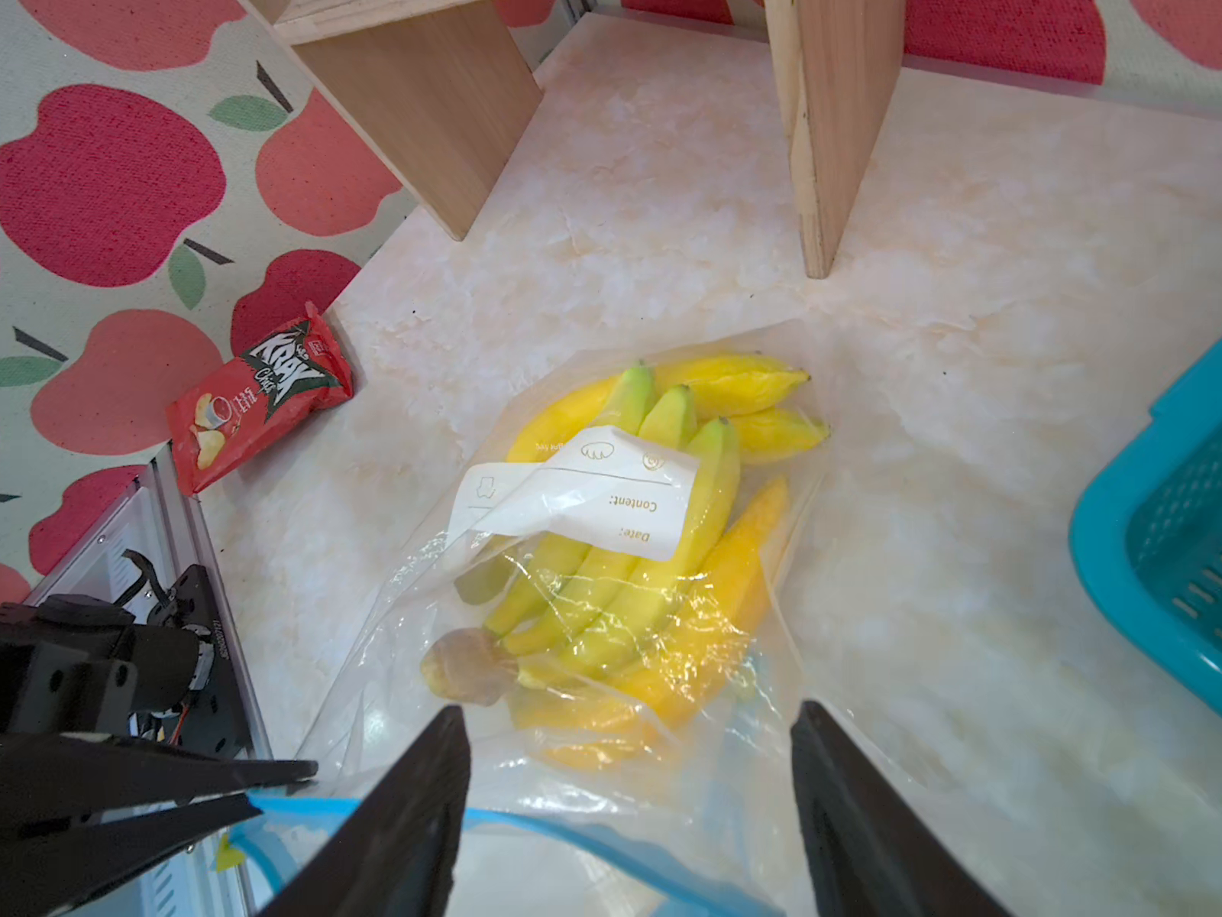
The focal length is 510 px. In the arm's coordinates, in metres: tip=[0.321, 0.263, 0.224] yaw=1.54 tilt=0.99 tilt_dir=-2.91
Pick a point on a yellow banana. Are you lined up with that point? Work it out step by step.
Yellow banana: pixel (608, 644)
Spot straight below the gripper: (775, 733)
Error right in the picture ≈ -0.060 m
Error up in the picture ≈ 0.033 m
Picture right, in the arm's axes = (cos(yaw), sin(yaw)) = (cos(1.54), sin(1.54)) = (0.031, 1.000)
Picture up, in the arm's axes = (-sin(yaw), cos(yaw)) = (-1.000, 0.031)
Move = error right × picture right + error up × picture up = -0.060 × (0.031, 1.000) + 0.033 × (-1.000, 0.031) = (-0.035, -0.059) m
New position = tip + move = (0.321, 0.263) + (-0.035, -0.059) = (0.286, 0.204) m
Distance to move = √((-0.035)² + (-0.059)²) = 0.069 m
Lined up (within 0.02 m)? 0.069 ≥ 0.02, so no
